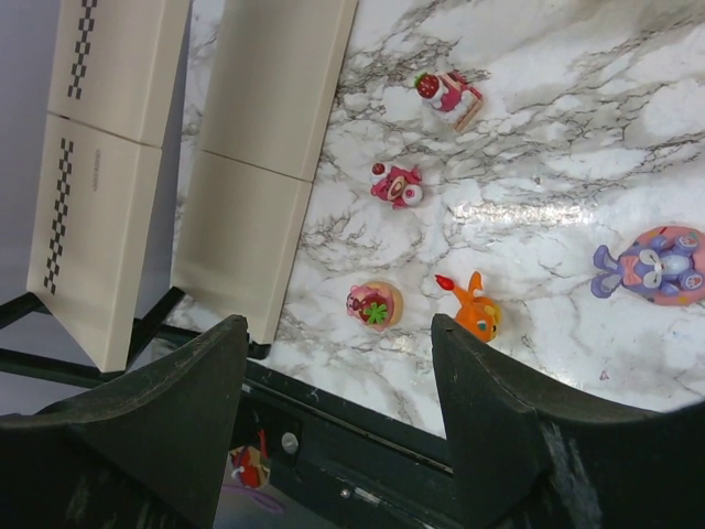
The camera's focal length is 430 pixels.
Say whether the pink cake figurine at 446,90 is located less than 200 mm from the camera that shot this. Answer: No.
Give me the range from the camera to the pink doughnut toy at 373,304. Answer: ~454 mm.
how much behind the point at 509,499 is the red-and-pink figurine at 397,185 Answer: ~370 mm.
camera to the point at 398,281 longer than camera to the point at 117,219? Answer: Yes.
I'm trying to tell which is farther from the camera, the orange figurine at 474,314 or the point at 82,18. Answer: The point at 82,18.
Estimate the camera's range to the point at 87,217. Answer: ~460 mm.
Depth reading at the point at 328,408? Answer: ~559 mm.
